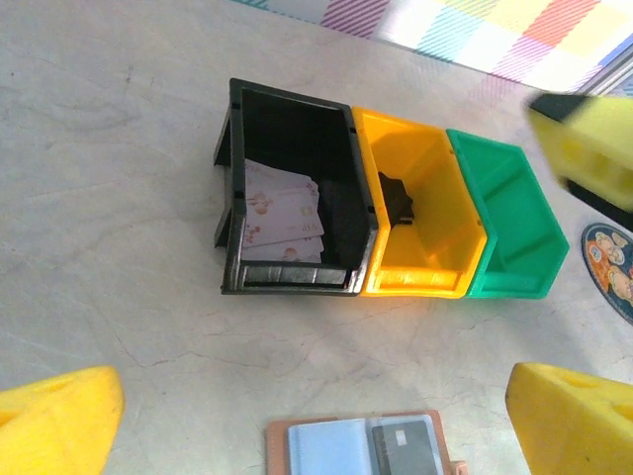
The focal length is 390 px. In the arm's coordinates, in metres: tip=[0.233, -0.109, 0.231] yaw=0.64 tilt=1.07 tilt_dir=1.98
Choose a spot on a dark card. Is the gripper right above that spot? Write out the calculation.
Dark card: at (404, 447)
Spot straight below the gripper: (185, 449)
Error right in the picture ~ 0.168 m
Error up in the picture ~ 0.005 m
Picture right, in the arm's axes = (cos(yaw), sin(yaw)) = (cos(0.64), sin(0.64)) = (0.802, 0.597)
Picture up, in the arm's axes = (-sin(yaw), cos(yaw)) = (-0.597, 0.802)
Move = error right * picture right + error up * picture up = 0.168 * (0.802, 0.597) + 0.005 * (-0.597, 0.802) = (0.132, 0.104) m
New position = tip + move = (0.233, -0.109) + (0.132, 0.104) = (0.365, -0.005) m
Length of the move = sqrt(0.132**2 + 0.104**2) = 0.168 m
Lined up (within 0.02 m)? 0.168 >= 0.02, so no
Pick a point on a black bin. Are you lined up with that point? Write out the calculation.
Black bin: at (287, 213)
Spot straight below the gripper: (185, 449)
Error right in the picture ~ 0.059 m
Error up in the picture ~ 0.204 m
Picture right, in the arm's axes = (cos(yaw), sin(yaw)) = (cos(0.64), sin(0.64)) = (0.802, 0.597)
Picture up, in the arm's axes = (-sin(yaw), cos(yaw)) = (-0.597, 0.802)
Move = error right * picture right + error up * picture up = 0.059 * (0.802, 0.597) + 0.204 * (-0.597, 0.802) = (-0.074, 0.199) m
New position = tip + move = (0.233, -0.109) + (-0.074, 0.199) = (0.159, 0.090) m
Length of the move = sqrt((-0.074)**2 + 0.199**2) = 0.212 m
Lined up (within 0.02 m)? 0.212 >= 0.02, so no
